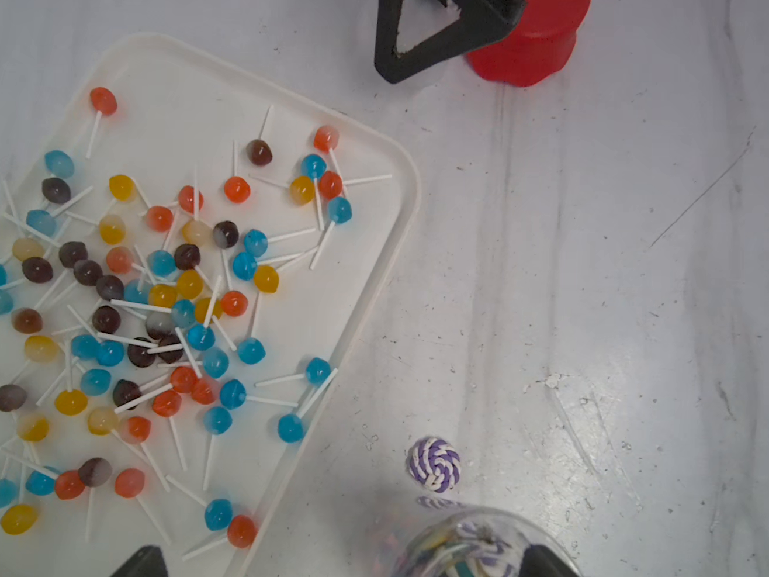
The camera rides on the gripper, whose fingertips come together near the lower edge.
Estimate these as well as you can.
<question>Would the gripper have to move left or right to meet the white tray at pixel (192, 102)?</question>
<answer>Left.</answer>
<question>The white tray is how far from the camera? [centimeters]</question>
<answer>24.5 cm.</answer>
